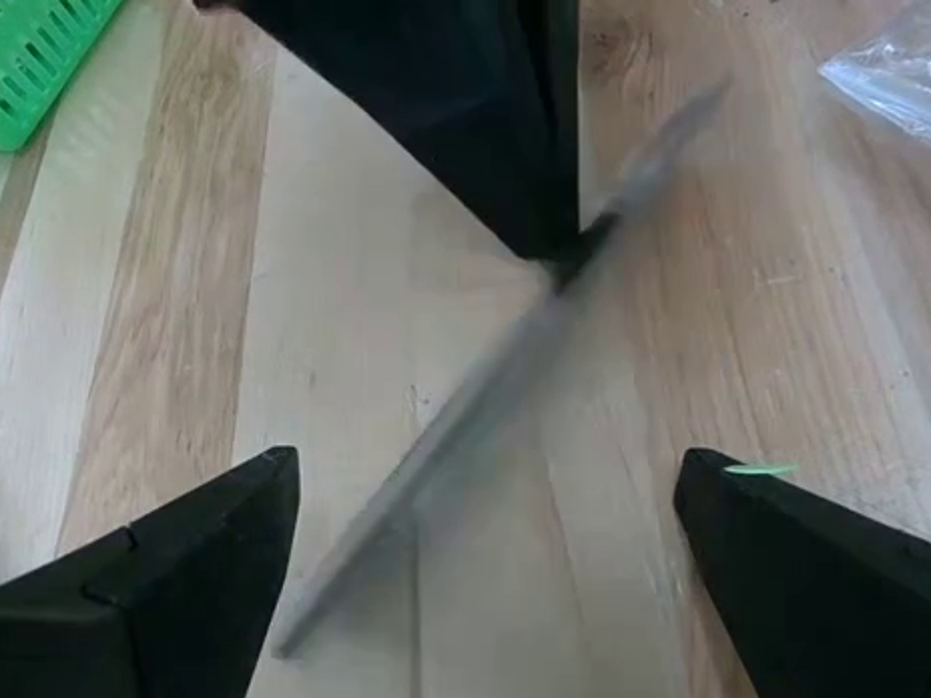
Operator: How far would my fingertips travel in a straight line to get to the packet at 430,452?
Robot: That's about 1 in.
